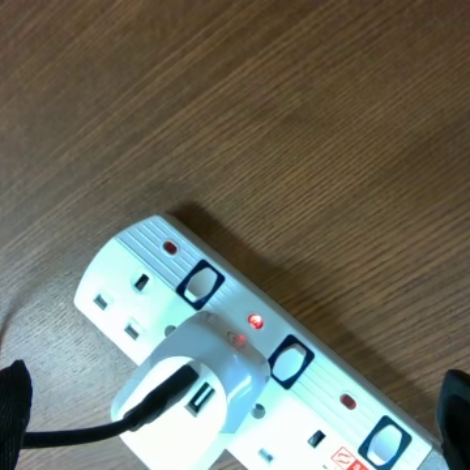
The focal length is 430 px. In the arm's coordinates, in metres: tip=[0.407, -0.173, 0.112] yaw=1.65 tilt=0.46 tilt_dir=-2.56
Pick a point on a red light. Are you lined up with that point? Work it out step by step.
Red light: at (255, 319)
Spot straight below the gripper: (292, 297)
Gap right in the picture ~ -0.015 m
Gap up in the picture ~ -0.008 m
Picture right, in the arm's axes = (cos(yaw), sin(yaw)) = (cos(1.65), sin(1.65)) = (-0.079, 0.997)
Picture up, in the arm's axes = (-sin(yaw), cos(yaw)) = (-0.997, -0.079)
Move = gap right * picture right + gap up * picture up = -0.015 * (-0.079, 0.997) + (-0.008) * (-0.997, -0.079) = (0.009, -0.014) m
New position = tip + move = (0.407, -0.173) + (0.009, -0.014) = (0.416, -0.187) m
Distance to move = sqrt(0.009**2 + (-0.014)**2) = 0.017 m
Lined up (within 0.02 m)? 0.017 < 0.02, so yes
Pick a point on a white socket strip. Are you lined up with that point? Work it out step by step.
White socket strip: at (310, 435)
Spot straight below the gripper: (292, 297)
Gap right in the picture ~ 0.012 m
Gap up in the picture ~ -0.057 m
Picture right, in the arm's axes = (cos(yaw), sin(yaw)) = (cos(1.65), sin(1.65)) = (-0.079, 0.997)
Picture up, in the arm's axes = (-sin(yaw), cos(yaw)) = (-0.997, -0.079)
Move = gap right * picture right + gap up * picture up = 0.012 * (-0.079, 0.997) + (-0.057) * (-0.997, -0.079) = (0.056, 0.016) m
New position = tip + move = (0.407, -0.173) + (0.056, 0.016) = (0.463, -0.157) m
Distance to move = sqrt(0.056**2 + 0.016**2) = 0.058 m
Lined up (within 0.02 m)? 0.058 >= 0.02, so no
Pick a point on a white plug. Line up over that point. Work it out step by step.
White plug: at (182, 441)
Spot straight below the gripper: (292, 297)
Gap right in the picture ~ -0.036 m
Gap up in the picture ~ -0.049 m
Picture right, in the arm's axes = (cos(yaw), sin(yaw)) = (cos(1.65), sin(1.65)) = (-0.079, 0.997)
Picture up, in the arm's axes = (-sin(yaw), cos(yaw)) = (-0.997, -0.079)
Move = gap right * picture right + gap up * picture up = -0.036 * (-0.079, 0.997) + (-0.049) * (-0.997, -0.079) = (0.052, -0.032) m
New position = tip + move = (0.407, -0.173) + (0.052, -0.032) = (0.459, -0.205) m
Distance to move = sqrt(0.052**2 + (-0.032)**2) = 0.061 m
Already lined up (within 0.02 m)? 0.061 >= 0.02, so no
